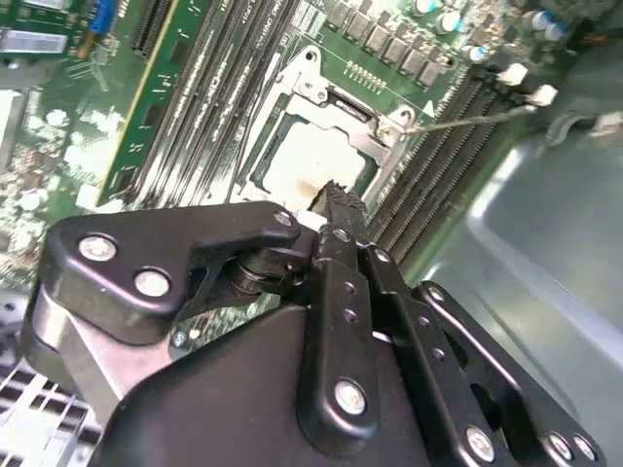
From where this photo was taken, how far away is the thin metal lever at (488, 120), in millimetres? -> About 200 mm
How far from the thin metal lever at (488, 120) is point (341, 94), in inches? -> About 3.1 in
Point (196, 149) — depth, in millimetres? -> About 193 mm
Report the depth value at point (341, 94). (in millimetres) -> About 188 mm
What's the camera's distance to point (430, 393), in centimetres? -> About 7.2 cm
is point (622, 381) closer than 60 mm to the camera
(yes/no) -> No
